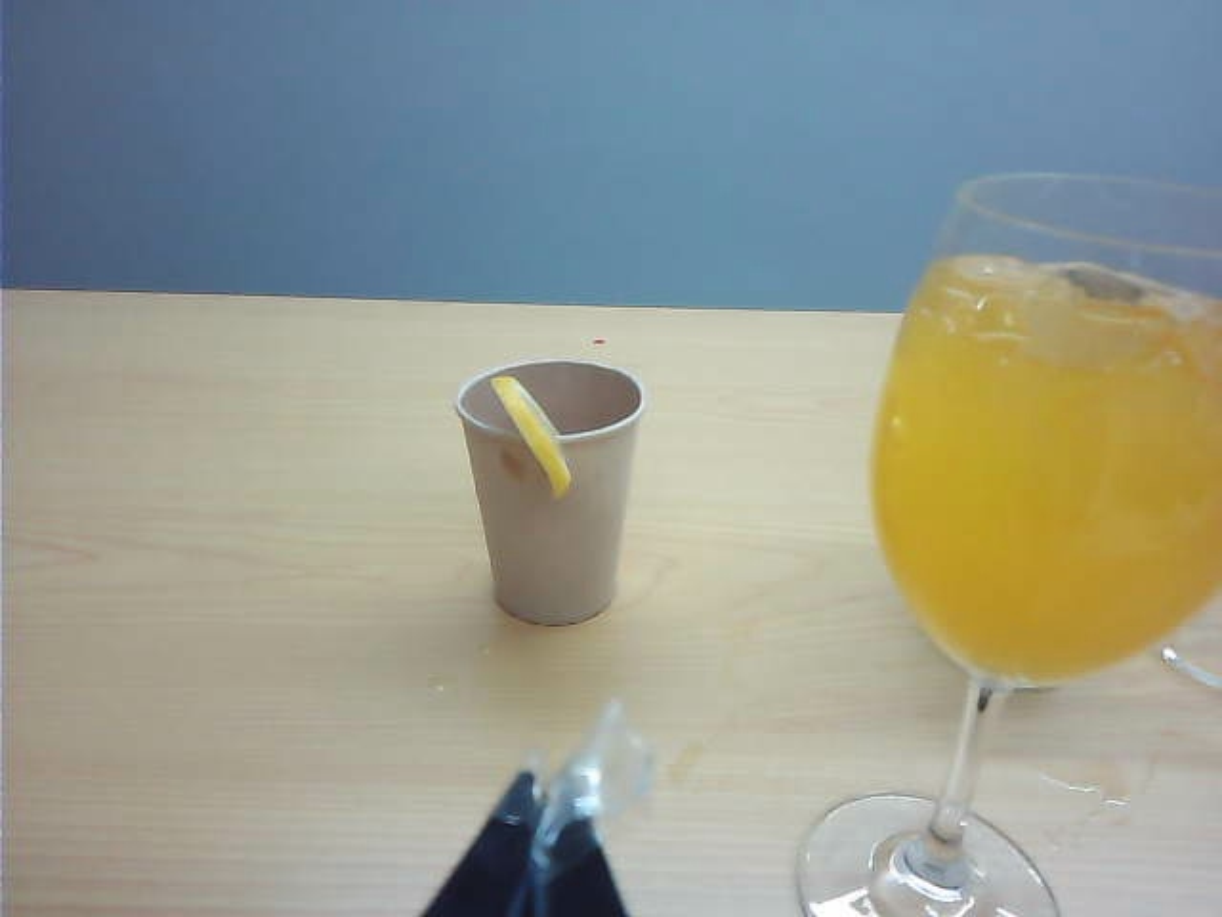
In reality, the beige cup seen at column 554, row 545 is 59 mm wide.
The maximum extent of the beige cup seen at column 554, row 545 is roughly 109 mm.
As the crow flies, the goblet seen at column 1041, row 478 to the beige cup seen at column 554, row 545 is 209 mm.
